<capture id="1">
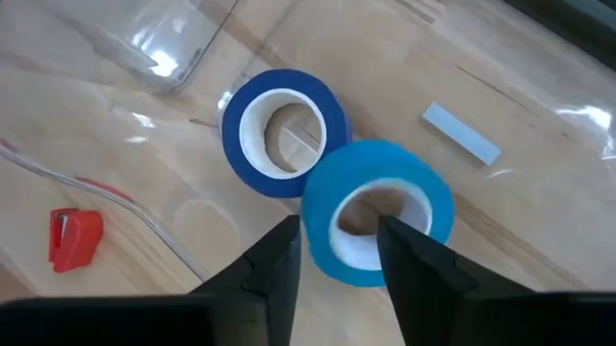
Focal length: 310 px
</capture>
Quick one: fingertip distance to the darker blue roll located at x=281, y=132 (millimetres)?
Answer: Approx. 84 mm.
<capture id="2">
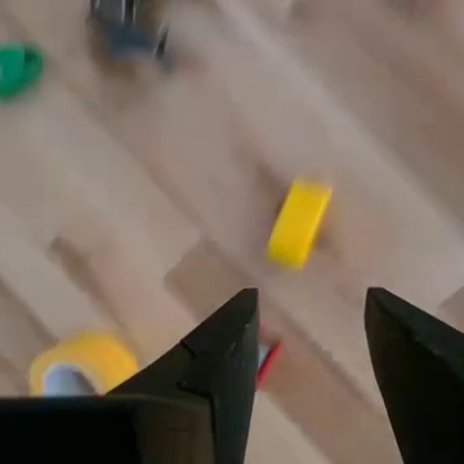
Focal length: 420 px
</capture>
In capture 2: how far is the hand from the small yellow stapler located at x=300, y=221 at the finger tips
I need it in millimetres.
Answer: Approx. 79 mm.
